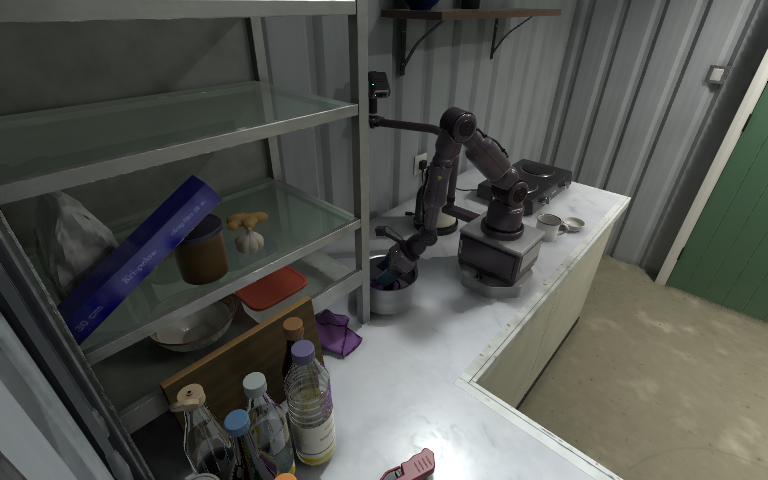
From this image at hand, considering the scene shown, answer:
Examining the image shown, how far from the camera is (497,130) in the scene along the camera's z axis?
2.175 meters

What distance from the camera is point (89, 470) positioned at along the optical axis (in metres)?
0.337

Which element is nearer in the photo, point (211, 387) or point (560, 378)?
point (211, 387)

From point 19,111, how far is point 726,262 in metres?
3.084

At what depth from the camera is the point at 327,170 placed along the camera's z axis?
1.338 m

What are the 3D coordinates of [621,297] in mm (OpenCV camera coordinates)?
(1479, 358, 2413)

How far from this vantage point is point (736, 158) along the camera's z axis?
2.046 m

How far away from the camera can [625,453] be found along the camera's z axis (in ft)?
5.181

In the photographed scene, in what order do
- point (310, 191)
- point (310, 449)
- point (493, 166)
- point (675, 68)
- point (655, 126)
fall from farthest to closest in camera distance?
point (655, 126) → point (675, 68) → point (310, 191) → point (493, 166) → point (310, 449)

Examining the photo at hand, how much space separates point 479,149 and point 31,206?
955 millimetres

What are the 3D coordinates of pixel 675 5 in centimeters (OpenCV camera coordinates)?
(154.4, -124.2, 205.3)

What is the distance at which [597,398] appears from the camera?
1.796 m

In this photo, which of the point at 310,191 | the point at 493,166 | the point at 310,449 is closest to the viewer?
the point at 310,449

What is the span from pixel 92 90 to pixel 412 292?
2.855 ft

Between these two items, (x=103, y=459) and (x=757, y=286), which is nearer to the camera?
(x=103, y=459)

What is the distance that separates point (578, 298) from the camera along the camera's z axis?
75.54 inches

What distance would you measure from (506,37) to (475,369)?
1.638 meters

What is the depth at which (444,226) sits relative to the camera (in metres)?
1.497

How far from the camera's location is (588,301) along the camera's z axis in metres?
2.377

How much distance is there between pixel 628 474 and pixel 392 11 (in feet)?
6.226

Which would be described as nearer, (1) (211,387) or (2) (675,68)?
(1) (211,387)

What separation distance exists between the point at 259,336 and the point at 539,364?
1416 millimetres

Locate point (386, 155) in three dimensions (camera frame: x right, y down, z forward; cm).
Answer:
(1.0, -33.4, 153.1)
